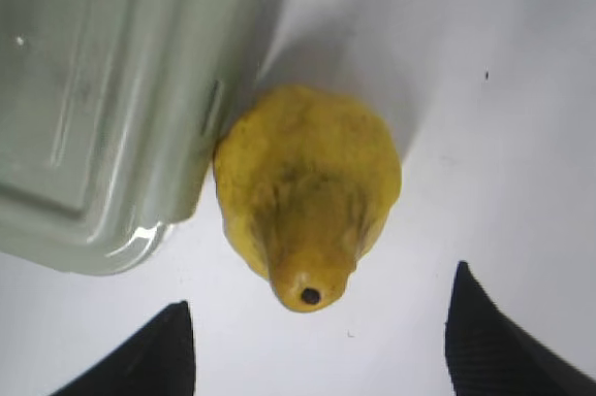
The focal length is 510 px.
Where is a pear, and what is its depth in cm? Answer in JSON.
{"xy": [306, 197], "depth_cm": 15.5}
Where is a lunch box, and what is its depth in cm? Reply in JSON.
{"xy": [99, 124], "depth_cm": 15.8}
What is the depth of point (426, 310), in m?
0.24
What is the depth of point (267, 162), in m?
0.16
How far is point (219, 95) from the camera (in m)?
0.17
